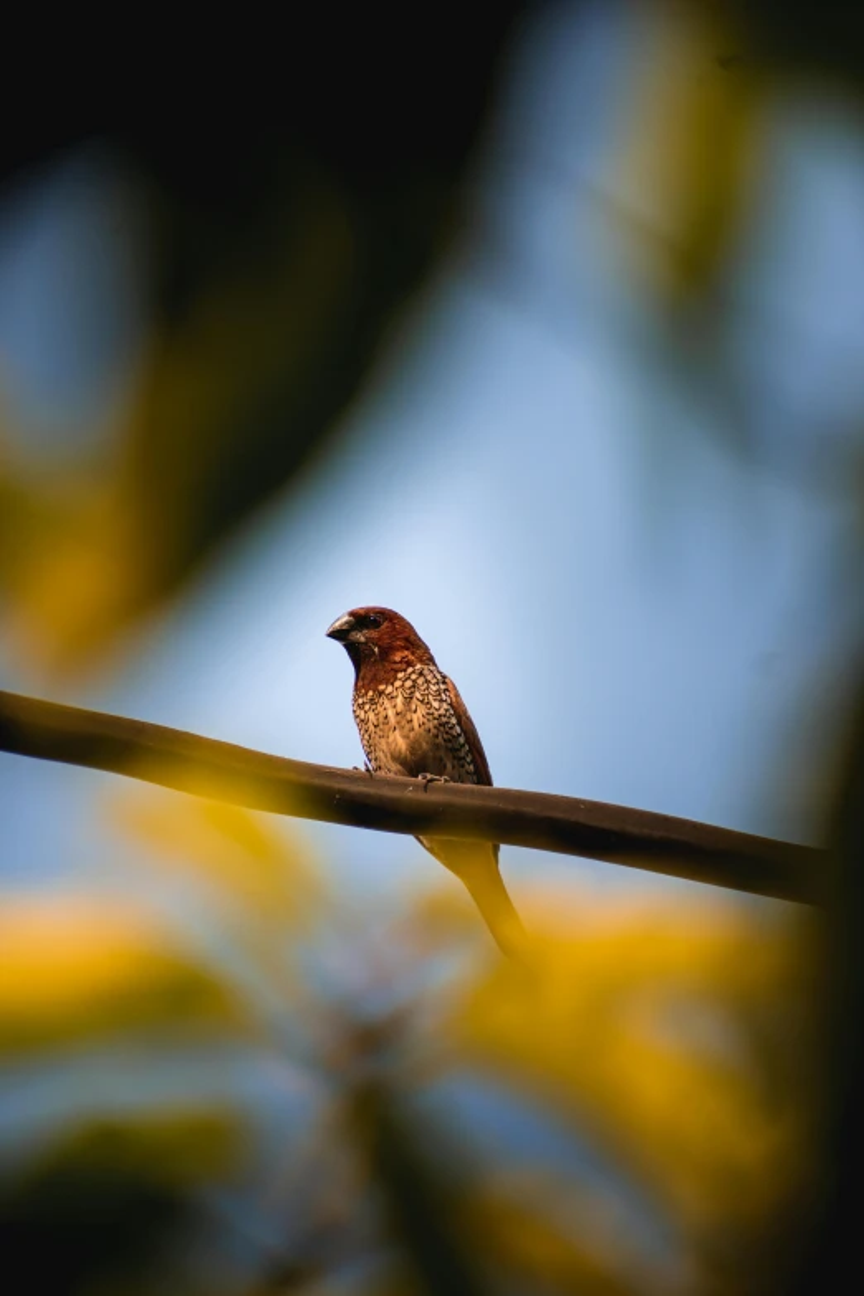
**Question:** Can u tell how long the small brown bird located at (424, 744) is
[cm] Answer in a sentence.
**Answer:** Tip to tip, the small brown bird located at (424, 744) measures about 10.8 cm.

**Question:** Say the depth of the small brown bird located at (424, 744). [cm] Answer in a sentence.
**Answer:** The small brown bird located at (424, 744) has a depth from the camera of 54.1 cm.

